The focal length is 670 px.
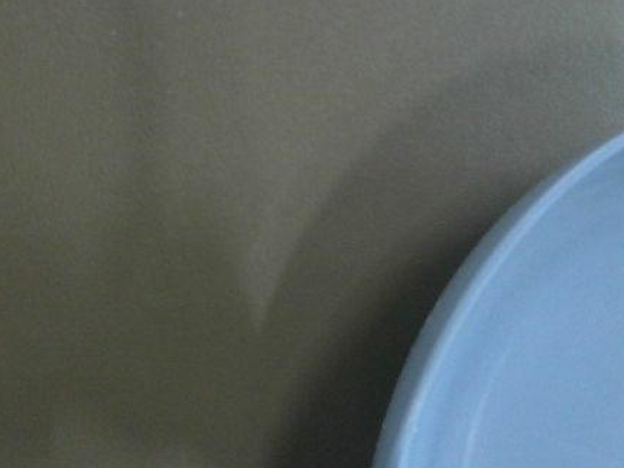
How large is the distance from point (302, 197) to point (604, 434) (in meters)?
0.11

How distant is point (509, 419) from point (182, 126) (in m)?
0.11

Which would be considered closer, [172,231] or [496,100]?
[172,231]

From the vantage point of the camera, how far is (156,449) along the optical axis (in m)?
0.15

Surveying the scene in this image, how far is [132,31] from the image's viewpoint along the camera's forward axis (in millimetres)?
129

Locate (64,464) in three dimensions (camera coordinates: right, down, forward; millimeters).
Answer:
(-50, 46, 139)

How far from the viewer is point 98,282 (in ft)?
0.44

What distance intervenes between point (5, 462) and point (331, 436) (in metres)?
0.07

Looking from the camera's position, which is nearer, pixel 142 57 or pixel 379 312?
pixel 142 57

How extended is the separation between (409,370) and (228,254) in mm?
54

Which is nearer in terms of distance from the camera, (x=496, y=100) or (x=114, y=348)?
(x=114, y=348)

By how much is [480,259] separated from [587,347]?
0.152 ft

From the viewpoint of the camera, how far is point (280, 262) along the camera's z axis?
0.492ft

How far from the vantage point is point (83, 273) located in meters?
0.13

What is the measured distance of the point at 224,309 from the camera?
14.7 cm

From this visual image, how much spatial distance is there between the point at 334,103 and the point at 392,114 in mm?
15

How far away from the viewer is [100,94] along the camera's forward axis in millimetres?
129

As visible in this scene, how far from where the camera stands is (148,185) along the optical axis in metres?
0.14

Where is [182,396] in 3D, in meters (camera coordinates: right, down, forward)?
(-0.028, 0.035, 0.146)

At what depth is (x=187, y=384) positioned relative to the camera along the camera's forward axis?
14.6cm

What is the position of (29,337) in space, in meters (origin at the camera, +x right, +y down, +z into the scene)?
(-0.055, 0.020, 0.132)
